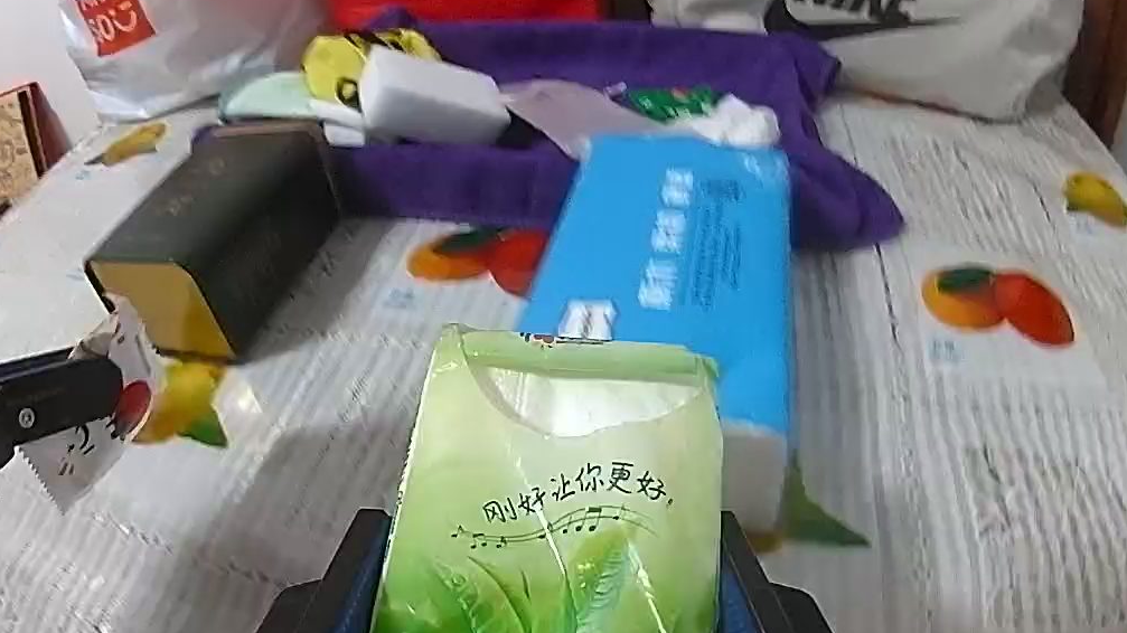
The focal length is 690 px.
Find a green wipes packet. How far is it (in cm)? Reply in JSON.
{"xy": [546, 602], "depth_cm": 9.5}
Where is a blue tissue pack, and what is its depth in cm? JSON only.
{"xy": [672, 243], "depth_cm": 23.0}
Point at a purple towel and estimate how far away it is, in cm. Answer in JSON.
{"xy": [839, 207], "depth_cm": 30.0}
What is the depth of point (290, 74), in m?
0.404
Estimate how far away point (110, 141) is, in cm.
52.0
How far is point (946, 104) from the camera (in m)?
0.413
